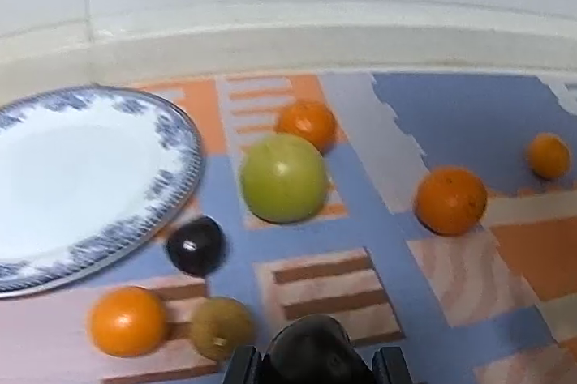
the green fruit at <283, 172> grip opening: 5 cm
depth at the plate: 29 cm
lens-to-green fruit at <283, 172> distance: 26 cm
